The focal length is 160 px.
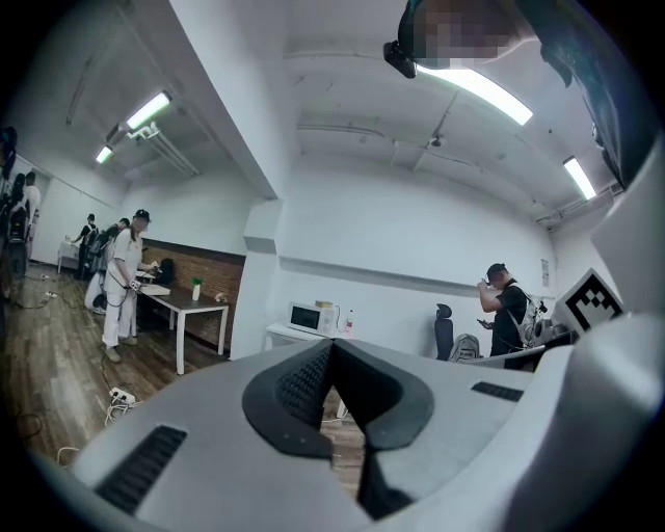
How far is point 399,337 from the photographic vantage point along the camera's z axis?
68.26 inches

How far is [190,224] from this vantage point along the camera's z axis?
6.589 feet

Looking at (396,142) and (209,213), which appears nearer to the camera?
(396,142)

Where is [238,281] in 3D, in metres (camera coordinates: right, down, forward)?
(-1.273, 0.237, 1.962)

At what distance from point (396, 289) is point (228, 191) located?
111.82 inches

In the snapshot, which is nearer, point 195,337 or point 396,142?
point 396,142

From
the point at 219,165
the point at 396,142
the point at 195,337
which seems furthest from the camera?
the point at 219,165

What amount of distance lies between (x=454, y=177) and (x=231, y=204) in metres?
3.439

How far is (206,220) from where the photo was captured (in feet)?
6.569

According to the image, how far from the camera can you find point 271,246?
1731 millimetres

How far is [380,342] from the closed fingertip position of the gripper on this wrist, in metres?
1.946

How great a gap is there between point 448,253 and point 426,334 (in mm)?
1079

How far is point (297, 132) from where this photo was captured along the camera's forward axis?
69.06 inches

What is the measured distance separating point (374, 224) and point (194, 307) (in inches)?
88.25

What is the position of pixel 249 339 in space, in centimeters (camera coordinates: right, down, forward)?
(-95.8, 89.2, 162.2)

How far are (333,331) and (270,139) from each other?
1.968 metres

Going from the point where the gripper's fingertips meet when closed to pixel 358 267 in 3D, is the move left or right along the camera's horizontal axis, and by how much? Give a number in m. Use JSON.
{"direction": "right", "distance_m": 0.307}

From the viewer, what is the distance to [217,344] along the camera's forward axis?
1.808 metres

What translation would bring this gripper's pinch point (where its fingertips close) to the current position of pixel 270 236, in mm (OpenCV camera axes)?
(-684, -361, 1561)

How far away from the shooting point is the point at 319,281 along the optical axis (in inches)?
74.63

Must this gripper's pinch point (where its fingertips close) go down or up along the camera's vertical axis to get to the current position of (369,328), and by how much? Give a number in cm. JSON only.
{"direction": "down", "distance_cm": 72.8}

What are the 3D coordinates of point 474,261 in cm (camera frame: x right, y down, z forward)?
(195.9, -3.4, 170.5)

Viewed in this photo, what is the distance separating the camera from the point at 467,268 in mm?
1693

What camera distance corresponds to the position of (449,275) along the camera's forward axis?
5.535 feet

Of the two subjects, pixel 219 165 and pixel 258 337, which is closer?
pixel 258 337

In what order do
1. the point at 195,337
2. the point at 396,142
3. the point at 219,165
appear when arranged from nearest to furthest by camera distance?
the point at 396,142 < the point at 195,337 < the point at 219,165

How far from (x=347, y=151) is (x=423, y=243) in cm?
167.5
